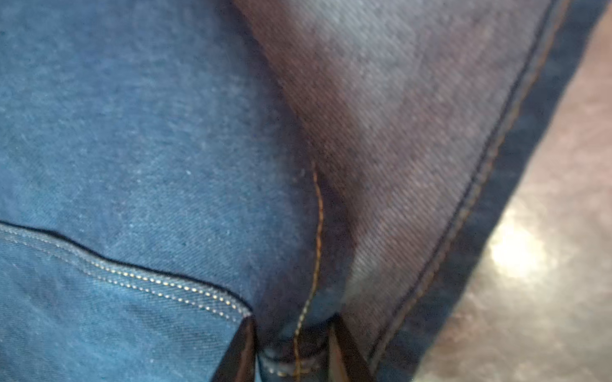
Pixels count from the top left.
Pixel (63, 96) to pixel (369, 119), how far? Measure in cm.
Approx. 9.2 centimetres.
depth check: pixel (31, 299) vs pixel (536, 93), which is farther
Pixel (31, 299).
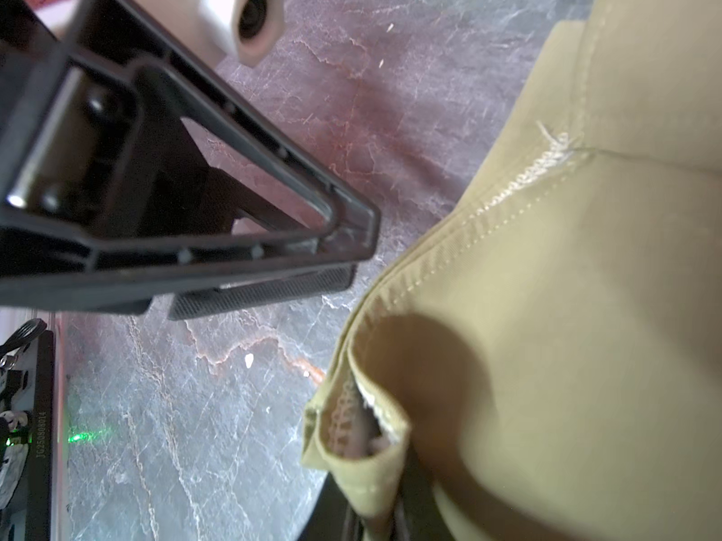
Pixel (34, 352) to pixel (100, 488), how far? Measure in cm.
Approx. 15.5 centimetres.
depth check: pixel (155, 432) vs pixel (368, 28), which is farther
Pixel (368, 28).
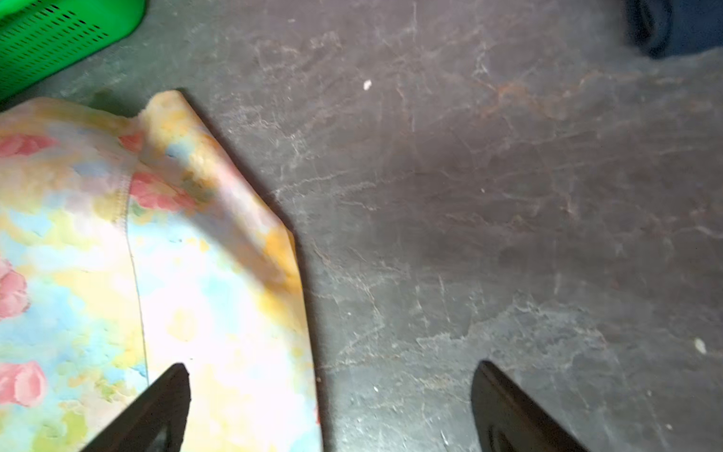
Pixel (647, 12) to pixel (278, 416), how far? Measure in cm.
Approx. 29.7 centimetres.
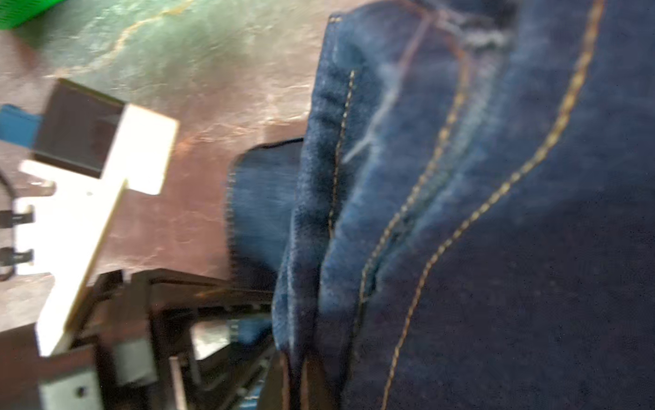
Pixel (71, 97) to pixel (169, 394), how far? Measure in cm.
Approx. 10.9 centimetres.
